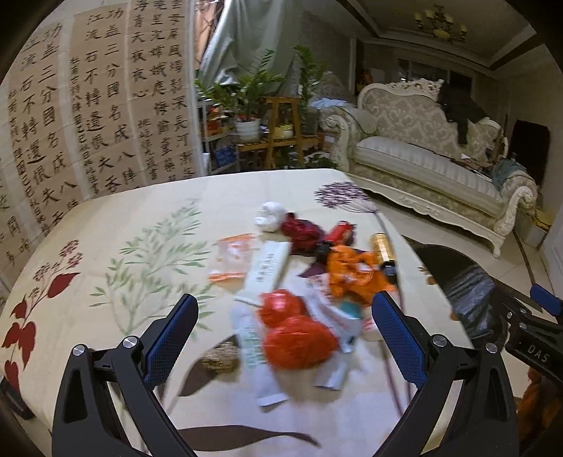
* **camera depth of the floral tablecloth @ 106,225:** 32 centimeters.
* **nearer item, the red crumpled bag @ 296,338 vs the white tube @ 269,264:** The red crumpled bag.
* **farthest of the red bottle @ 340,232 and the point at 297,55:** The point at 297,55.
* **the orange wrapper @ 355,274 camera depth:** 19 centimeters.
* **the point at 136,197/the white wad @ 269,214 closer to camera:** The white wad @ 269,214.
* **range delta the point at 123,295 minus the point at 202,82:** -77 centimeters.
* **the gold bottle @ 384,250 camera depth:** 24 centimeters.
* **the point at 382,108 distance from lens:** 171 centimeters.
